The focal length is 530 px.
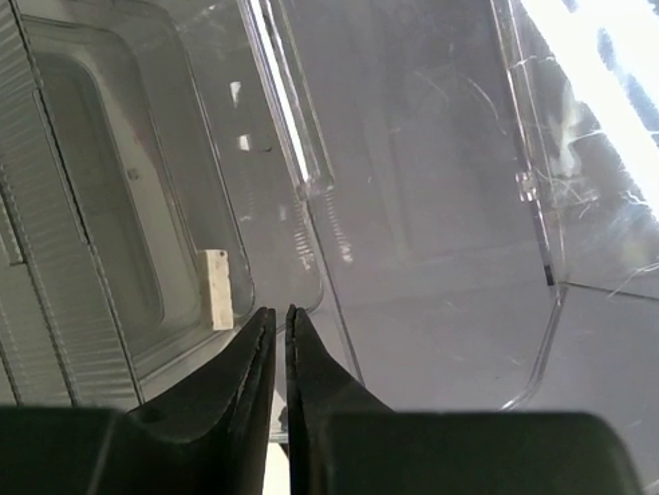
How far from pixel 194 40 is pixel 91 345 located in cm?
23.6

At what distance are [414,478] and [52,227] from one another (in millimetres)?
244

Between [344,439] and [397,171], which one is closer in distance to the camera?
[344,439]

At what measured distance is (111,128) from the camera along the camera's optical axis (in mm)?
413

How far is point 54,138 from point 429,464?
23.6cm

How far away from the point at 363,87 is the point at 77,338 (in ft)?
0.710

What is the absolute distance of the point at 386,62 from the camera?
0.317 m

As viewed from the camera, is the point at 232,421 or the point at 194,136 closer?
the point at 232,421

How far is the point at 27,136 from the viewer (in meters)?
0.229

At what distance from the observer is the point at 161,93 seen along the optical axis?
400 millimetres

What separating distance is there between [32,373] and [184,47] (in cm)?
24.5

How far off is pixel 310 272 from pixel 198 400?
0.976ft

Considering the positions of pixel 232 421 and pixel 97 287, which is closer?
pixel 232 421

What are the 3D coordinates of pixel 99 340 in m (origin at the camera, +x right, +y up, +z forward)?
(-0.107, -0.043, 0.239)

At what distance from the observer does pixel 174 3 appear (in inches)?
14.32

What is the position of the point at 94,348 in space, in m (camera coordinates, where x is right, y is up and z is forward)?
(-0.112, -0.048, 0.242)

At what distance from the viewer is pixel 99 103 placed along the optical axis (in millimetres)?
406

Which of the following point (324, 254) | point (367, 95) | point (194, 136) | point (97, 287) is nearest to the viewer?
point (97, 287)

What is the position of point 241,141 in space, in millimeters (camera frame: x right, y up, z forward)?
(-64, 77, 381)

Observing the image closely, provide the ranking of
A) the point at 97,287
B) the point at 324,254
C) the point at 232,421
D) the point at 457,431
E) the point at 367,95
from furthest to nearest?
the point at 324,254
the point at 367,95
the point at 97,287
the point at 232,421
the point at 457,431

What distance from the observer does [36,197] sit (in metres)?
0.236

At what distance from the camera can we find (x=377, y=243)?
1.146 ft

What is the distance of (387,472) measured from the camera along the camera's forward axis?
3.5cm
